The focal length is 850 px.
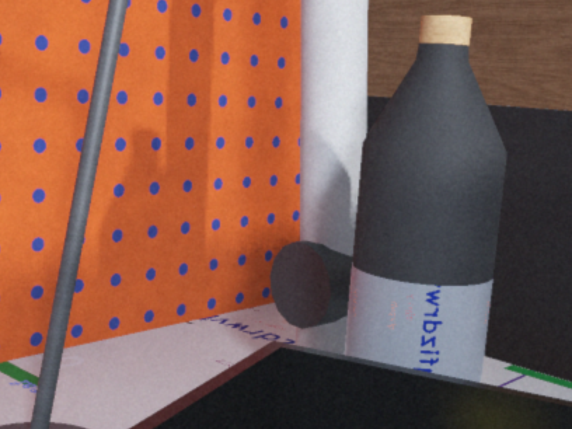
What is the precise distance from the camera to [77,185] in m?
0.537

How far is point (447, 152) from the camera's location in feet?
1.611

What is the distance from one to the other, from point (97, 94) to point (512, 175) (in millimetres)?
560

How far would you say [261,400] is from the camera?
460mm

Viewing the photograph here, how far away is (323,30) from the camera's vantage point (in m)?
0.659

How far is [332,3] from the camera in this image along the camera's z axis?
2.149ft

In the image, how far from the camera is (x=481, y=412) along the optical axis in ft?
1.429

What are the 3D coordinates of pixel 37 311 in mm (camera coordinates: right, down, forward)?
(-231, 90, 782)

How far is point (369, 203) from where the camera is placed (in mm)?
519

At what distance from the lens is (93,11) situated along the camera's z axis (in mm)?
779

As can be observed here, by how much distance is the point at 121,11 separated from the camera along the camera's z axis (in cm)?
53.5

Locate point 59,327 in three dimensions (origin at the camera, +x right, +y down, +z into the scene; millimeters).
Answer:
(-145, 72, 539)

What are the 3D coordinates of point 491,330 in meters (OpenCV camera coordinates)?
(0.235, 0.133, 0.985)
